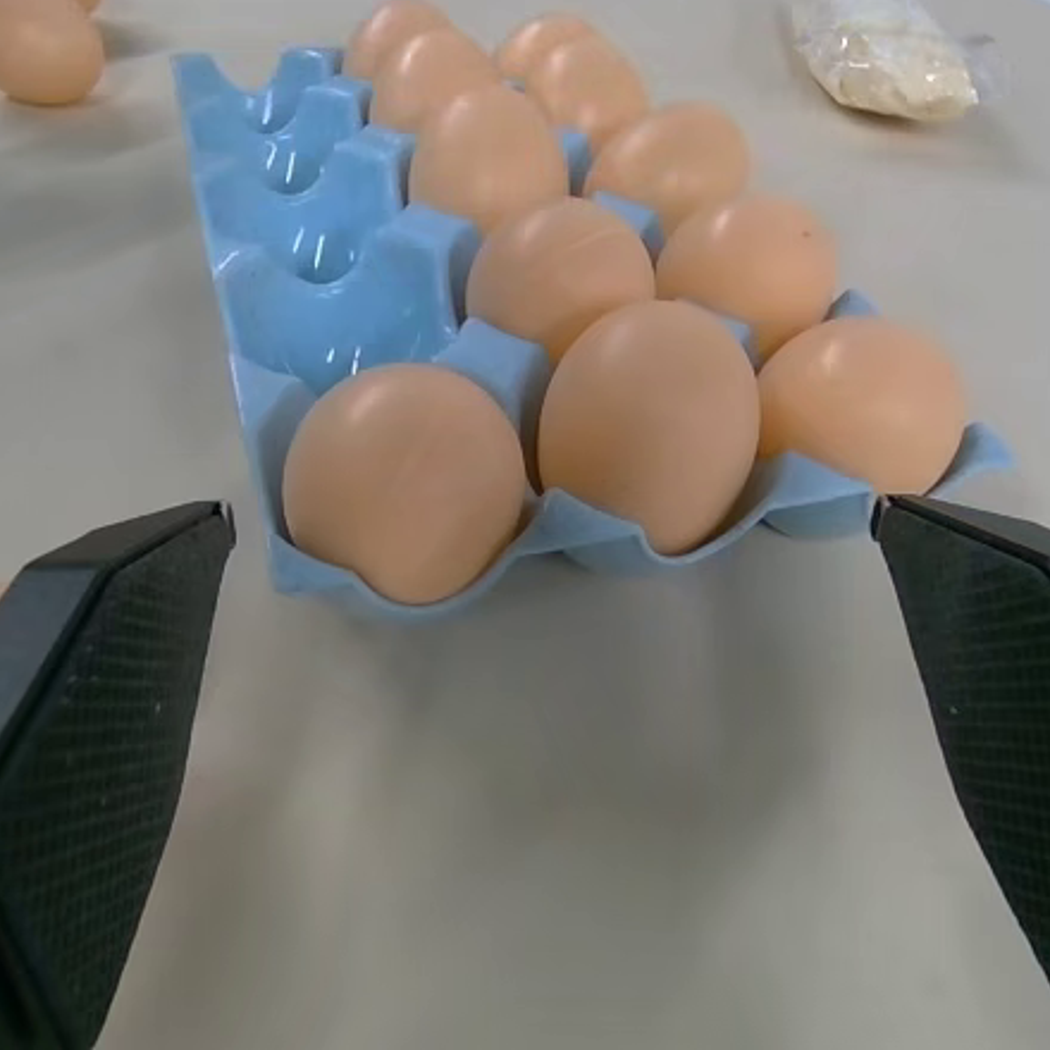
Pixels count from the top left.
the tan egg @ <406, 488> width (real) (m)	0.039
